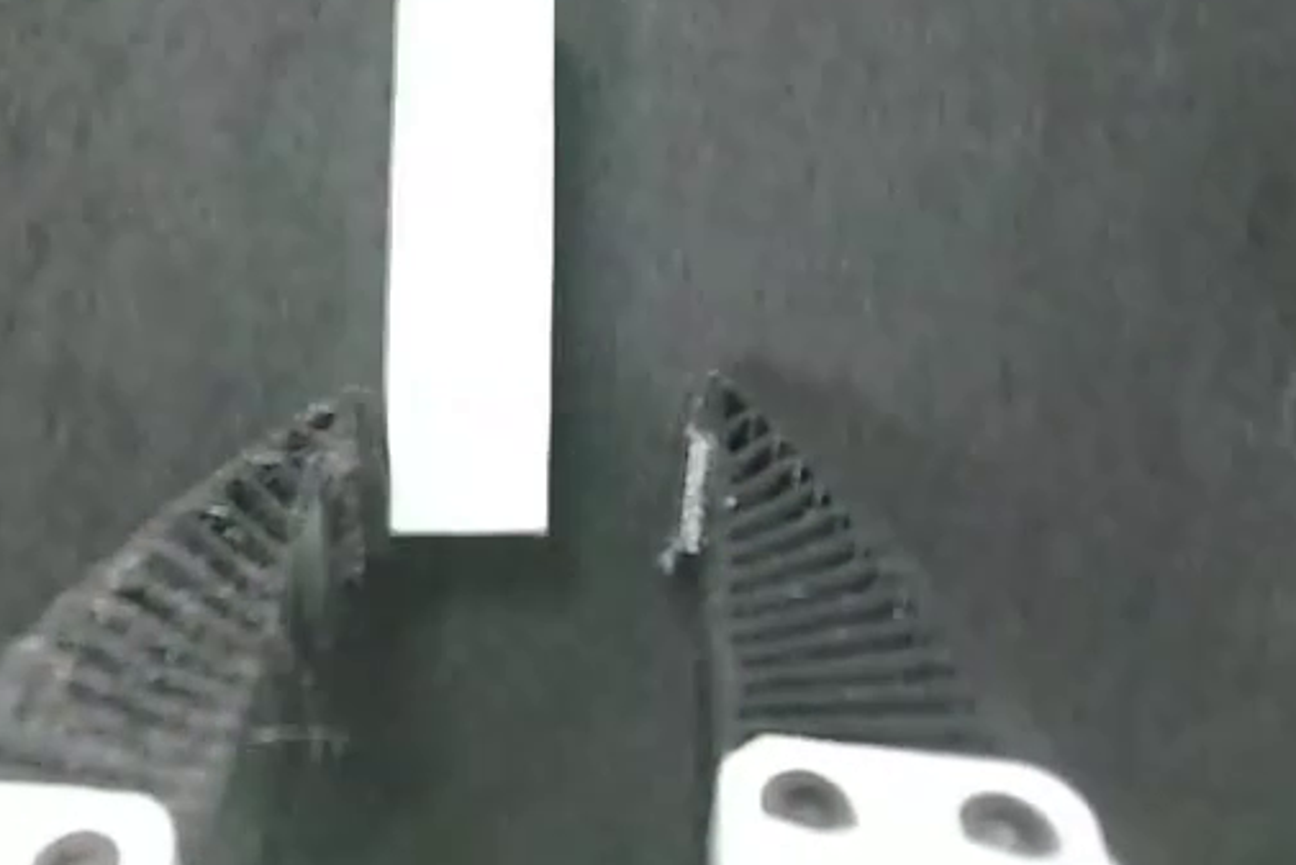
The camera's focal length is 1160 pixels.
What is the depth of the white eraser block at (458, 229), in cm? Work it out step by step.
Physical span ≈ 1.7 cm
Edges: (390, 229), (552, 231)
Span in pixels = √((552 − 390)² + (231 − 229)²) = 162 px
Depth = focal length × physical span / span in pixels = 1160 × 1.7 / 162 = 12.2 cm
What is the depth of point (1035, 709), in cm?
13.8
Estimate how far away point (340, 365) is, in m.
0.142
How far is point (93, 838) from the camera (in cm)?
7.3
